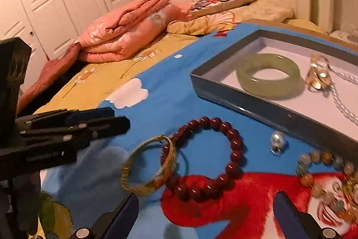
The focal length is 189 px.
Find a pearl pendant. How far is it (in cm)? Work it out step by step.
Location: (278, 140)
Opposite edges: (278, 131), (279, 154)
Span in the image = sqrt((279 - 278)^2 + (154 - 131)^2) = 23 px
Real span: about 2.0 cm
Distance = focal length * real span / span in the image = 189 * 2.0 / 23 = 16.4 cm
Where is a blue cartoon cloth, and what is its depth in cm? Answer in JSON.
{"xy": [159, 101], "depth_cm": 23.4}
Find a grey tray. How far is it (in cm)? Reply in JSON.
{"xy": [297, 123], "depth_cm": 14.6}
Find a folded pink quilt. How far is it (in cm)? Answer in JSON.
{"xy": [125, 31], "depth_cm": 79.1}
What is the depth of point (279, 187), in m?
0.137
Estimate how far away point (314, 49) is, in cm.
22.3
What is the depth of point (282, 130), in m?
0.164
